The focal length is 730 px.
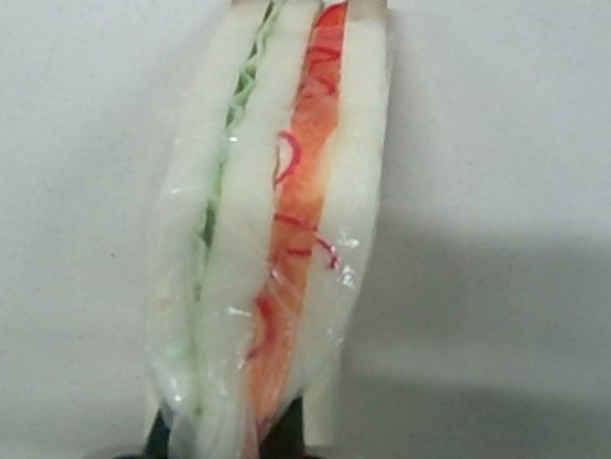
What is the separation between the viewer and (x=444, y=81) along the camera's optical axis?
0.215 metres

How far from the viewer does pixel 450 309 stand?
0.227 m

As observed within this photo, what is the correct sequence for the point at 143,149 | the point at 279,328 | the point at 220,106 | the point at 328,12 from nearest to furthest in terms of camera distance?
the point at 279,328
the point at 220,106
the point at 328,12
the point at 143,149

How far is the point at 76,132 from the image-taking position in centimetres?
22.2

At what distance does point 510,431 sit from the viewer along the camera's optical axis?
23.3cm

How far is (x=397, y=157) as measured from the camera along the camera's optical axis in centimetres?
21.9

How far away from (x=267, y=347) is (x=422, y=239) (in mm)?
97

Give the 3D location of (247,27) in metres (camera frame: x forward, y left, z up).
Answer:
(0.189, 0.015, 0.053)

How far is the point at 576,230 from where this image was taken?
22.1 centimetres

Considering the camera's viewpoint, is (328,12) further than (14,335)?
No

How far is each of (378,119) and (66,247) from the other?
0.116m

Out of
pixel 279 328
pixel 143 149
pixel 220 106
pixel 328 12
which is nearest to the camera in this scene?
pixel 279 328

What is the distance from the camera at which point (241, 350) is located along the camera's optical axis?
13.6 cm

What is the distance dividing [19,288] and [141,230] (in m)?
0.044

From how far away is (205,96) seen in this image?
6.64 inches

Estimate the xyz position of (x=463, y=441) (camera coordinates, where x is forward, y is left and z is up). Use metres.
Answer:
(0.234, -0.049, -0.066)

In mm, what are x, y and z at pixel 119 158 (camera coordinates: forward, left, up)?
(223, 57, 22)

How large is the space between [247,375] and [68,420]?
12.8 cm

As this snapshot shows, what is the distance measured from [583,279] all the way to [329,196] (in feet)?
0.359

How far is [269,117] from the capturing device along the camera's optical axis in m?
0.163

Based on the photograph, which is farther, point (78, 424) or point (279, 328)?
point (78, 424)

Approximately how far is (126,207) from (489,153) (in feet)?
0.367

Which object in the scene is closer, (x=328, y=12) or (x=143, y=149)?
(x=328, y=12)
